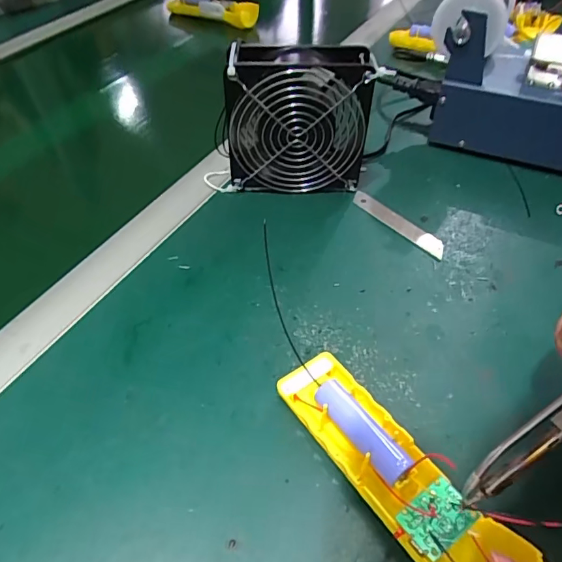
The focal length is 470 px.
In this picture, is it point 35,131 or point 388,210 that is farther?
point 35,131

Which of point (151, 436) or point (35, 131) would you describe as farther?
point (35, 131)

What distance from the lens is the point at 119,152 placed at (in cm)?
143.3

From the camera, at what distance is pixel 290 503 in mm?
265

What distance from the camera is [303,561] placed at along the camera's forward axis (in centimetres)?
24.8

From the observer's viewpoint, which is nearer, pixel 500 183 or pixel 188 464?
pixel 188 464

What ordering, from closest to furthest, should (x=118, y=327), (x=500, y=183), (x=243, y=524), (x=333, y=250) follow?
1. (x=243, y=524)
2. (x=118, y=327)
3. (x=333, y=250)
4. (x=500, y=183)

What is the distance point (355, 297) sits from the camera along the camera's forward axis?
1.187 ft

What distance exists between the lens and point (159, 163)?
1481 mm

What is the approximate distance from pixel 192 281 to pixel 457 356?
0.20 meters

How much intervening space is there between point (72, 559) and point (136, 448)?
2.49 inches

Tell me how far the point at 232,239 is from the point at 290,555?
0.24 metres

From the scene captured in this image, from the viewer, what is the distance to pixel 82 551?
0.25m

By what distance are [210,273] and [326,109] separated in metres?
0.16

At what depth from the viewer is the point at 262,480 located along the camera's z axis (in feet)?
0.90

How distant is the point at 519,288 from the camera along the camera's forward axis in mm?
367

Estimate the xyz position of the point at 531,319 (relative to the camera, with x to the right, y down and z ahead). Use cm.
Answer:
(18.5, 2.8, 34.5)

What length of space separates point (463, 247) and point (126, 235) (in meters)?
0.29

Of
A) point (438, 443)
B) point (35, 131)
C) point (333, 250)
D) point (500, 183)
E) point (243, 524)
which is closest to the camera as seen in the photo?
point (243, 524)

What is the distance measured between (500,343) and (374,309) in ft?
0.30

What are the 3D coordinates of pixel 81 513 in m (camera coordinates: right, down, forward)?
(-0.112, 0.130, 0.264)

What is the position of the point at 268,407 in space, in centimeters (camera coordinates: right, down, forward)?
(-0.8, 8.2, 30.4)

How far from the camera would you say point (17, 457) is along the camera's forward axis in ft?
0.93
